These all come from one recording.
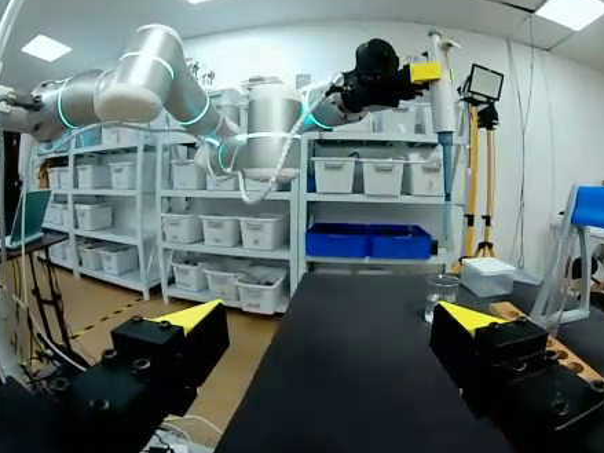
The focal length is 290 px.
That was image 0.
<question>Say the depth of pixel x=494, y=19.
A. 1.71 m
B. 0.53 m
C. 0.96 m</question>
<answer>A</answer>
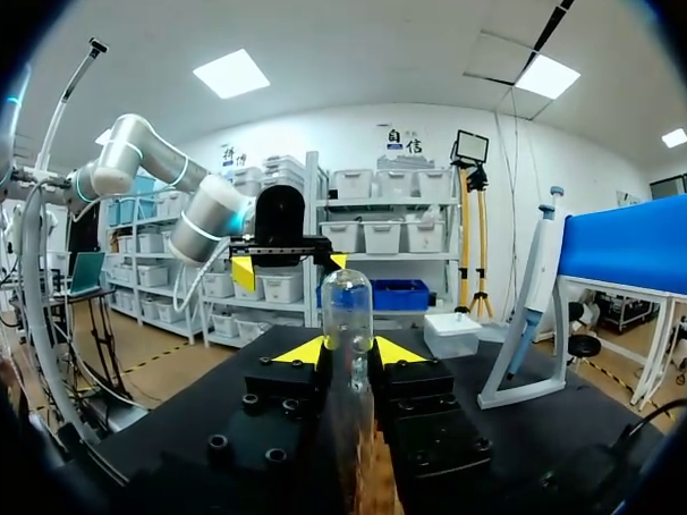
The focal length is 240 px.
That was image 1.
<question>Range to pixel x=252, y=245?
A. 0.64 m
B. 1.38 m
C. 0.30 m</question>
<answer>C</answer>
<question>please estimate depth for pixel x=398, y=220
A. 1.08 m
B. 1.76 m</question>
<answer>B</answer>
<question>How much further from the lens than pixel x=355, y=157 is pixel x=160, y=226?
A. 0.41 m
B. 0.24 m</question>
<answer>A</answer>
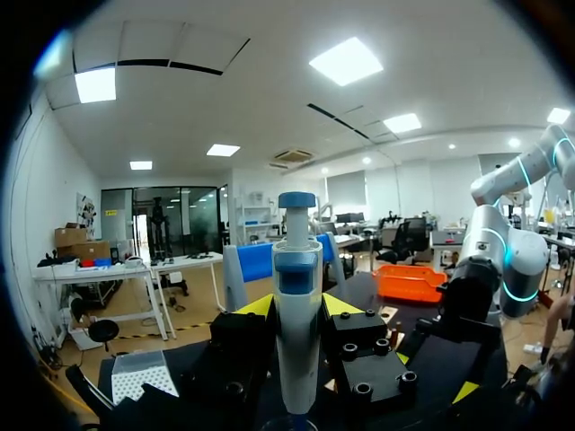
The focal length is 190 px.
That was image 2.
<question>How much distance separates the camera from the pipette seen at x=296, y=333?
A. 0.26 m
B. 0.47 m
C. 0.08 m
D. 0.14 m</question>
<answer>C</answer>
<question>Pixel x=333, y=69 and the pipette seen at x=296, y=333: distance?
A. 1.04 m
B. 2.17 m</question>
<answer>B</answer>
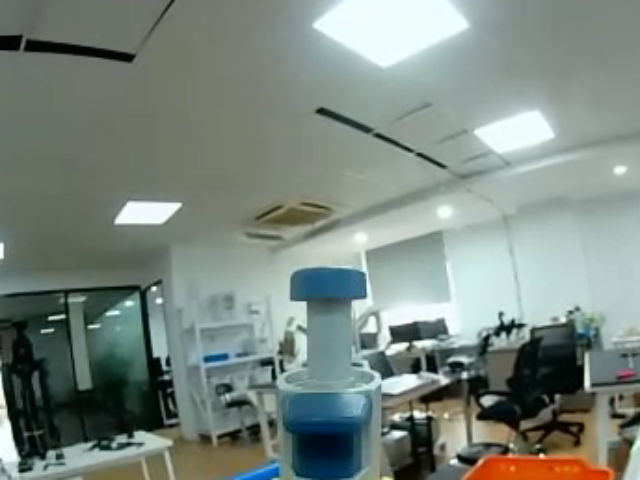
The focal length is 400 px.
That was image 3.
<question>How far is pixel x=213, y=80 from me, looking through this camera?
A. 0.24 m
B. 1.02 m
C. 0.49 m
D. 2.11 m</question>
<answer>D</answer>
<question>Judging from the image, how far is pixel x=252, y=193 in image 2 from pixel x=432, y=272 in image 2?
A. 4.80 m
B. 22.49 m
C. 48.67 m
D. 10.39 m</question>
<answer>A</answer>
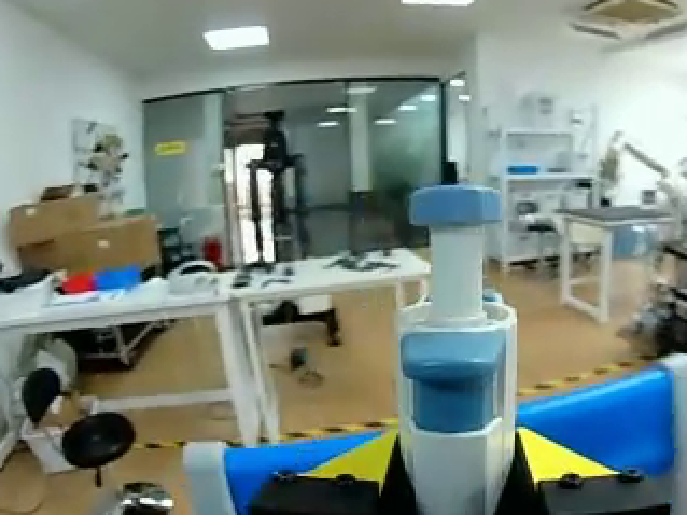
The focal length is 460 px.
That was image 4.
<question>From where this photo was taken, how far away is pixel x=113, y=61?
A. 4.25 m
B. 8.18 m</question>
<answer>A</answer>
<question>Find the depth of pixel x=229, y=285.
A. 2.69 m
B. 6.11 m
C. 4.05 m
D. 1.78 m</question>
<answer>D</answer>
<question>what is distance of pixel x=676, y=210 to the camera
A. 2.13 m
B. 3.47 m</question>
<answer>A</answer>
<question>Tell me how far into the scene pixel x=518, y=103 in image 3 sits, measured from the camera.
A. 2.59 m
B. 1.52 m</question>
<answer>A</answer>
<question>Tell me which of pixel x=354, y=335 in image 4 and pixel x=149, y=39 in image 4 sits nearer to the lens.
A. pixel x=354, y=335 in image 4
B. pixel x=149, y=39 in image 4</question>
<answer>A</answer>
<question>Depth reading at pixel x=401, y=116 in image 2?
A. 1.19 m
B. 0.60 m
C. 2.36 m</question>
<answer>C</answer>
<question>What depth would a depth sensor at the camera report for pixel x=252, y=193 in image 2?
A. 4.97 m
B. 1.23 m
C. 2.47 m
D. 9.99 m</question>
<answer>A</answer>
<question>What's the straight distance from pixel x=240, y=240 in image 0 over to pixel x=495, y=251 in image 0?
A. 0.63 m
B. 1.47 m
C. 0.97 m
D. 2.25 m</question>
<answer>D</answer>
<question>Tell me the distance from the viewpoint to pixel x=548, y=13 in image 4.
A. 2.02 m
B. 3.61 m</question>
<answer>B</answer>
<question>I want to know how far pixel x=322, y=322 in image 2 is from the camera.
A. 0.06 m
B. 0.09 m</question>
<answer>B</answer>
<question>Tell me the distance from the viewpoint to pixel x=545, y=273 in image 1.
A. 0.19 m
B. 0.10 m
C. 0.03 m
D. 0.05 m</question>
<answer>A</answer>
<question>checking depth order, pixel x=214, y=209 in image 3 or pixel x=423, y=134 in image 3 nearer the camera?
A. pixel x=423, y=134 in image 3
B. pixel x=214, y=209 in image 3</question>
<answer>A</answer>
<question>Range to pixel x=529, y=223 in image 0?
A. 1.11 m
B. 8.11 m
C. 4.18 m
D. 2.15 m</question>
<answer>D</answer>
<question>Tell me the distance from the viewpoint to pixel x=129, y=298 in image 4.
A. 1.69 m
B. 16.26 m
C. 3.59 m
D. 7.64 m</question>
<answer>A</answer>
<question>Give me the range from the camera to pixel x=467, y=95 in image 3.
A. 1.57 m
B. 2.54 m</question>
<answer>B</answer>
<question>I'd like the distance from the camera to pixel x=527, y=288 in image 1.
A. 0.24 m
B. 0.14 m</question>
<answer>A</answer>
